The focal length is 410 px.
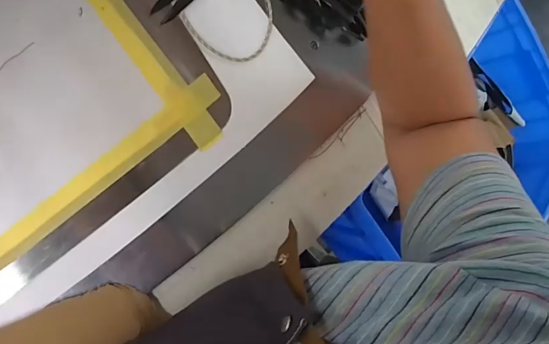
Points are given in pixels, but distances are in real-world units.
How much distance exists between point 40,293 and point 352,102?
337mm

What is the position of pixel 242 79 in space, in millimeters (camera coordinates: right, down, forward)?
(-27, -80, 345)

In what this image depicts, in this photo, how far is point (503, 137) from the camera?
0.624m

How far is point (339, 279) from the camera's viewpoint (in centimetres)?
25.3

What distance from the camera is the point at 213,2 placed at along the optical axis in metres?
0.335

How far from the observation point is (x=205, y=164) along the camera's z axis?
0.333 meters

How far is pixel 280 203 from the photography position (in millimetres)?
373

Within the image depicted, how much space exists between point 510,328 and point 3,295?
13.81 inches

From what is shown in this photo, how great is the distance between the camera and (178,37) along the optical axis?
1.062 ft

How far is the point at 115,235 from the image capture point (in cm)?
30.4

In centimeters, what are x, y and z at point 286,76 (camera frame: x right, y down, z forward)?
(1.2, -8.6, 36.2)

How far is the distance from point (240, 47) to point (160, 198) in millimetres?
147

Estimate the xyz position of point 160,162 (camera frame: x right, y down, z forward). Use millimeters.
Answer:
(-92, -7, 319)

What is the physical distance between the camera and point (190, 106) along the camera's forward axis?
0.327 m

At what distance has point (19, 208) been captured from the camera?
0.272 m

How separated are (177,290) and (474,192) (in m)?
0.245
